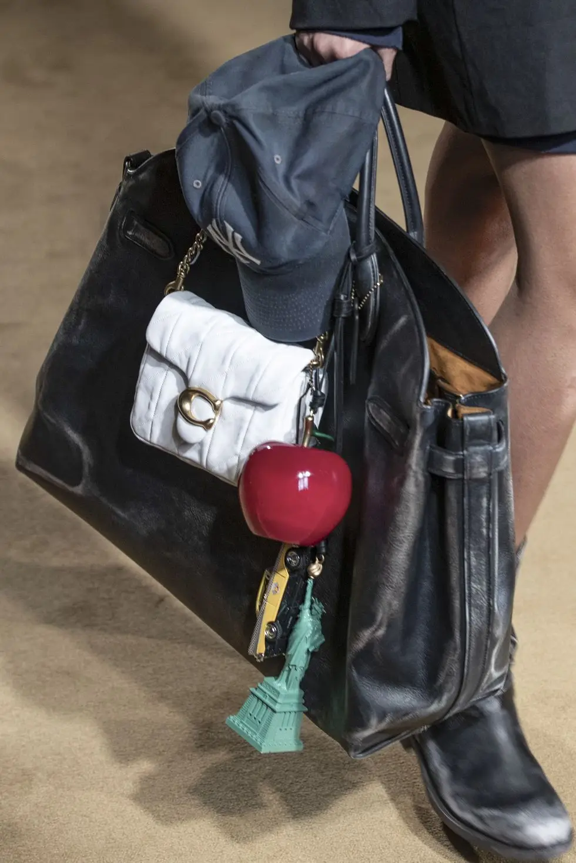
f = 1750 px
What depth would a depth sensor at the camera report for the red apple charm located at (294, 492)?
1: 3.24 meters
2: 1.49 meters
2: 1.49 meters
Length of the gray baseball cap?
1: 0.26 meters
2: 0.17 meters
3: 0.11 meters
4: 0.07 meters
1: 0.26 meters
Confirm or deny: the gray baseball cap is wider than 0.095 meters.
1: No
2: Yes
2: Yes
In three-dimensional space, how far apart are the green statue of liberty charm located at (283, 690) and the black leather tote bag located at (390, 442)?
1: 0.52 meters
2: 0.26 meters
2: 0.26 meters
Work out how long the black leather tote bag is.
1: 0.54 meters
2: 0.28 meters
1: 0.54 meters
